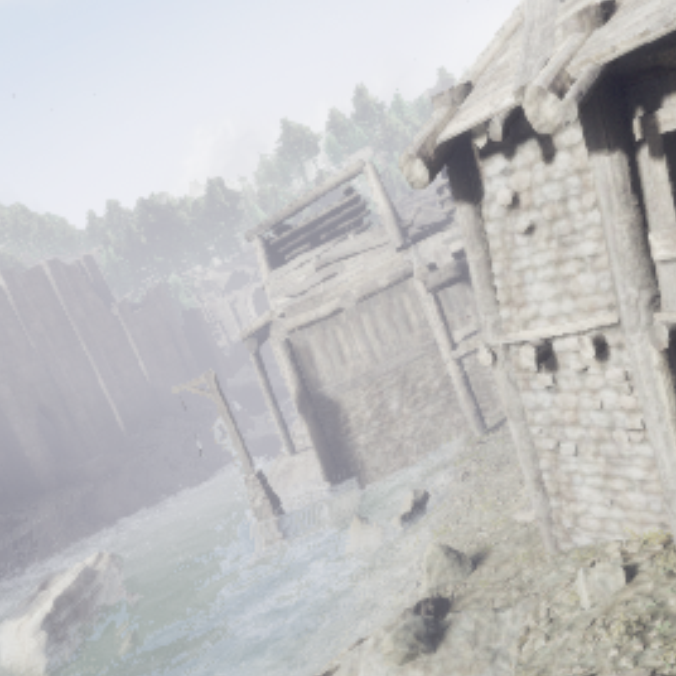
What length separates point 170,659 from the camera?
1875 centimetres

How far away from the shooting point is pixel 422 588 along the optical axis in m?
14.5

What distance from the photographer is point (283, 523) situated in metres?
25.2

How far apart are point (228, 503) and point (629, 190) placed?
89.9 ft

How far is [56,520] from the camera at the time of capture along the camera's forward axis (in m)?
41.2

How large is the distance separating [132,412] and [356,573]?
42.2 m

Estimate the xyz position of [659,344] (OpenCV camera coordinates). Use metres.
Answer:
(3.77, 0.15, 9.73)

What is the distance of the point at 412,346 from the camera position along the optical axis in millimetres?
26871

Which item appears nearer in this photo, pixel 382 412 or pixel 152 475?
pixel 382 412

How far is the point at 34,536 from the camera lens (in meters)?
39.1

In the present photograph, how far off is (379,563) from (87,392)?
3967 cm

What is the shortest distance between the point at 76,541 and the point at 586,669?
32464 mm

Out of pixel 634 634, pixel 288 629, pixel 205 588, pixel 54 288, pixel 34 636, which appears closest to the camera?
pixel 634 634

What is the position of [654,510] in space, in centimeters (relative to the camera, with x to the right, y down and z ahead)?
(423, 234, 1060)

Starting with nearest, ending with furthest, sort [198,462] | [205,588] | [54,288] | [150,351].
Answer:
[205,588] < [198,462] < [54,288] < [150,351]

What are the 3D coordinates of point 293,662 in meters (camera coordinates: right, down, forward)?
(-0.88, 6.44, 15.08)

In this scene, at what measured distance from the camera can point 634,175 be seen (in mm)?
9681

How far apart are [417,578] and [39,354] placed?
40.5 metres

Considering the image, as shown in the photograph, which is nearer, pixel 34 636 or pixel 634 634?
pixel 634 634

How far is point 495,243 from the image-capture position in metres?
11.9

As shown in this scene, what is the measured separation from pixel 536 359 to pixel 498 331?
106 centimetres

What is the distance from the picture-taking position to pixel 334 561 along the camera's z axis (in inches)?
801

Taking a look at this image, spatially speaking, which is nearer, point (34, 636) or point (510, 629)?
point (510, 629)
